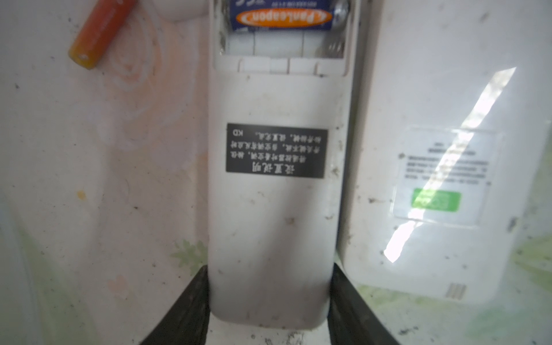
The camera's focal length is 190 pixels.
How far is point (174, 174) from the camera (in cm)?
10.6
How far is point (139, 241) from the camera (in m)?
0.118
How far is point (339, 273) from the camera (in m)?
0.085
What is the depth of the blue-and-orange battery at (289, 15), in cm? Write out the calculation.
Physical size ~ 4.2 cm
Opposite edges: (229, 15), (347, 15)
Apparent size = 347 - 229 = 118 px
Distance = focal length * physical size / apparent size = 190 * 4.2 / 118 = 6.8 cm
